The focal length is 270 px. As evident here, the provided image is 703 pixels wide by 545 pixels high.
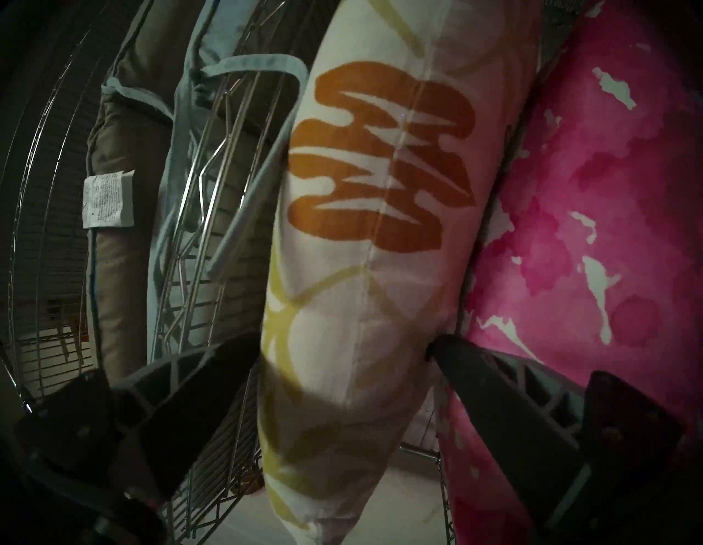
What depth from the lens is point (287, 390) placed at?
0.096m

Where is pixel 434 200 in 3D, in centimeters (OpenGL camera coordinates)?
(2.8, 2.3, -8.7)

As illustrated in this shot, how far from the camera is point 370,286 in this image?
86 millimetres

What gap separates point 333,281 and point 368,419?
0.184ft

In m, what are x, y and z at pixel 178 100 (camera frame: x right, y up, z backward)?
(-0.114, 0.113, -0.154)

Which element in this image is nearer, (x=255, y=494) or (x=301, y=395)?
(x=301, y=395)

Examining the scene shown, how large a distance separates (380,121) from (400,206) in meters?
0.026

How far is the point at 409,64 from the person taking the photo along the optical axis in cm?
7.2

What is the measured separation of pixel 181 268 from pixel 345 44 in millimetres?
169

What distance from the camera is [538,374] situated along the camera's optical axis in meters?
0.070

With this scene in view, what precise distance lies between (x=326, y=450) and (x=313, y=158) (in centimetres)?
10.7

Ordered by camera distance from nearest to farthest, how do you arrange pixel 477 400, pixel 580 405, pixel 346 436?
pixel 580 405, pixel 477 400, pixel 346 436

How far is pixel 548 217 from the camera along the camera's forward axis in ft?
0.276

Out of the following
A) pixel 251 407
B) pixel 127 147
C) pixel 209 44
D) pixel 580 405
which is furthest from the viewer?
pixel 251 407

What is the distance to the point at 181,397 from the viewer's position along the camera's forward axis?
67 millimetres

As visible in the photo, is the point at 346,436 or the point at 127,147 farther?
the point at 127,147

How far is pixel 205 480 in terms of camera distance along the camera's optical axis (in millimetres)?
282

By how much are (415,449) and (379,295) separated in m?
0.631

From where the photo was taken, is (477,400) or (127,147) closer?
(477,400)

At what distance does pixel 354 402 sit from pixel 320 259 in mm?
53

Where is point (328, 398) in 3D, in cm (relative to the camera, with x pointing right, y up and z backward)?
(-0.8, -4.6, -9.3)

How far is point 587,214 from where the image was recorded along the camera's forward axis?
0.069 m

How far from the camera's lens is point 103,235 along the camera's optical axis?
233 millimetres
